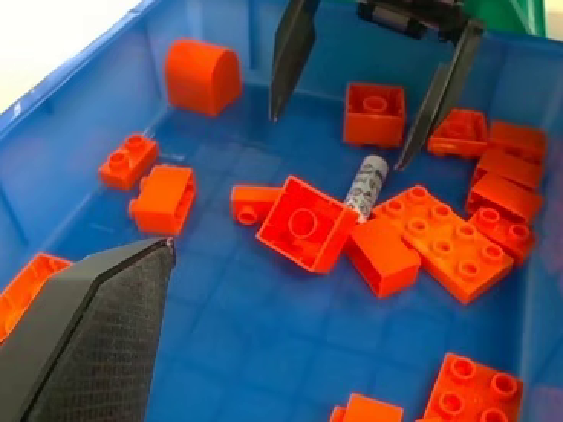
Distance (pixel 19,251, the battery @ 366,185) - 6 inches.
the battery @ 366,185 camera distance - 11 inches.
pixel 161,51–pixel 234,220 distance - 4 inches.
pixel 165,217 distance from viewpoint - 11 inches.
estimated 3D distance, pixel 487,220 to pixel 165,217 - 6 inches.
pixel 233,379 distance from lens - 9 inches.
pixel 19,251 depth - 10 inches.
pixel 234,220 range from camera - 11 inches.
